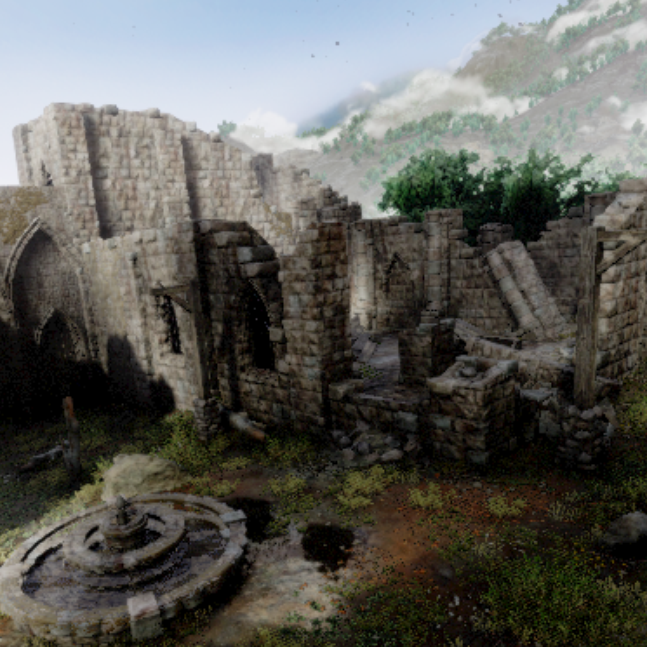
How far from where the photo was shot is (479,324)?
1107 inches

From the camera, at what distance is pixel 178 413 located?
20632 mm

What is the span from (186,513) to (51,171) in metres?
22.0

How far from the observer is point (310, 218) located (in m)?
35.6

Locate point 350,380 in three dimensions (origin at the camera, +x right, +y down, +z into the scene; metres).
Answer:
(0.69, 1.63, 15.65)

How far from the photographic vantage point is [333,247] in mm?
15185

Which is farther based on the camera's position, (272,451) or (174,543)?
(272,451)

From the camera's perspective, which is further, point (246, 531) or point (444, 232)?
point (444, 232)

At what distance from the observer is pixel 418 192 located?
45.9 metres

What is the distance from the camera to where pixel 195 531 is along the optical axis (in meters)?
9.60

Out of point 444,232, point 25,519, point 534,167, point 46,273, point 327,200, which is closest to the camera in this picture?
point 25,519

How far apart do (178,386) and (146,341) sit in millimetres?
2483

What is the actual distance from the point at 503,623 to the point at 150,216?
25.5 metres

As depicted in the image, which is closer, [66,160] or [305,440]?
[305,440]

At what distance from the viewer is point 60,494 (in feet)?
42.4

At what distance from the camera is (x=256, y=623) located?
7384 mm

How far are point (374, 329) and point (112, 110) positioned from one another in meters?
17.4

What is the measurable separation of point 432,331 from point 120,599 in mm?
13164

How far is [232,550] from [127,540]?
5.76 feet

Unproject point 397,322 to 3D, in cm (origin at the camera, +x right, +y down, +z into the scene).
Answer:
(395, 9, 3179)

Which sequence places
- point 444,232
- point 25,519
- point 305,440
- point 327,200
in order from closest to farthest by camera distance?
point 25,519
point 305,440
point 444,232
point 327,200

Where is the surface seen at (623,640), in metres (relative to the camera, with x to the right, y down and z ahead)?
(3.59, 3.84, 6.75)

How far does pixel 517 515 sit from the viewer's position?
33.1 ft
